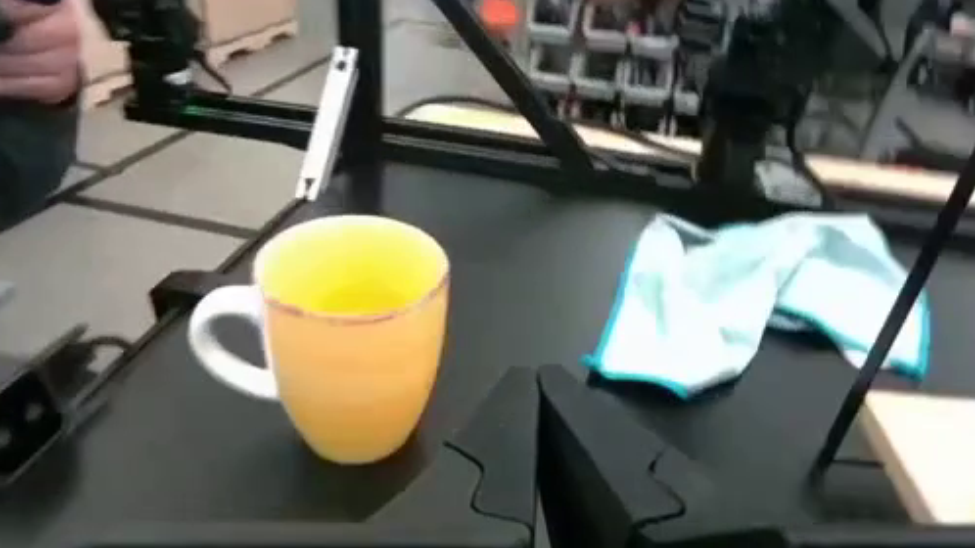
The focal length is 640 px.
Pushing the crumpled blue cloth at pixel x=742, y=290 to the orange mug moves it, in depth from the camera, closer
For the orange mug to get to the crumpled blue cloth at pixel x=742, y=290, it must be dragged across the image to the right.
